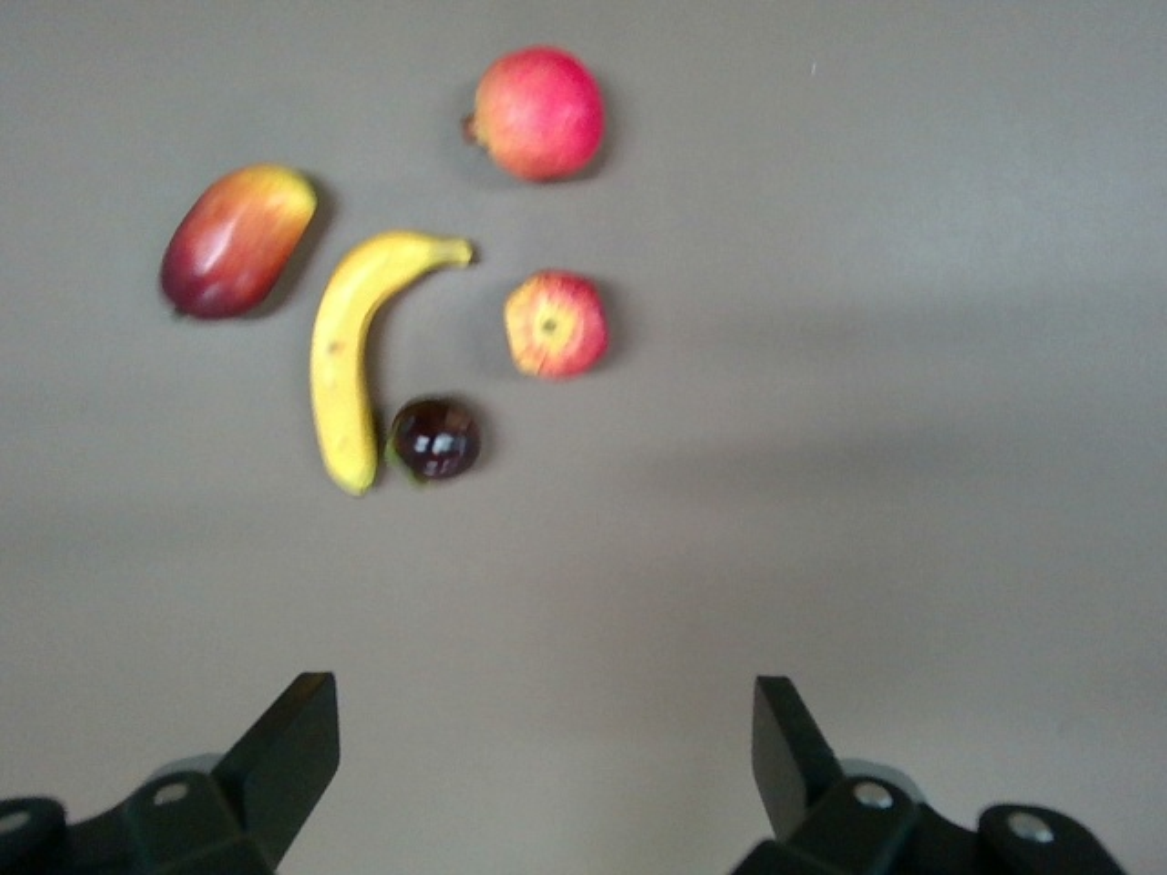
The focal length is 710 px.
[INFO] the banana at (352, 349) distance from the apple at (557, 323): 0.144 m
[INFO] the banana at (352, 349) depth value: 0.474 m
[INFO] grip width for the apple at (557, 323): 0.063 m
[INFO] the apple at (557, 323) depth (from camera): 0.438 m
